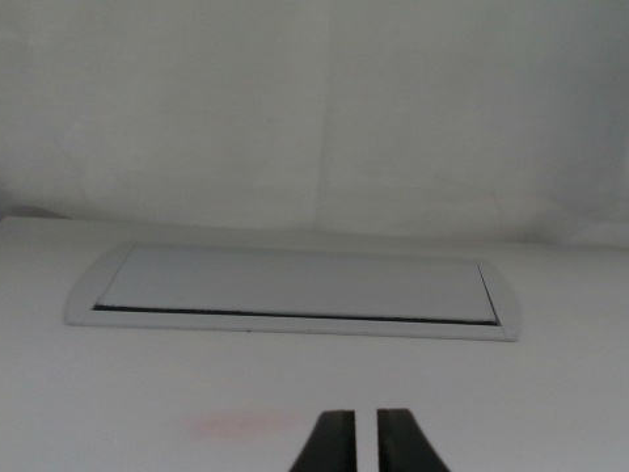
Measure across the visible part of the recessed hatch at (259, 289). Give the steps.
Physical size ≈ 34.3 cm
Endpoints: (77, 283), (513, 298)
Size in the image = sqrt((513 - 77)^2 + (298 - 283)^2) = 436 px
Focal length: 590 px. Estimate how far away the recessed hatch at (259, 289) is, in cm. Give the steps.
Depth = focal length * physical size / size in the image = 590 * 34.3 / 436 = 46.4 cm
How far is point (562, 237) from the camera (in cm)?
58.9
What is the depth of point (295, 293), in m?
0.470
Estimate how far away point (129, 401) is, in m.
0.353
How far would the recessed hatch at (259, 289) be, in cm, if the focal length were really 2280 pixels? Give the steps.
Depth = focal length * physical size / size in the image = 2280 * 34.3 / 436 = 179.4 cm
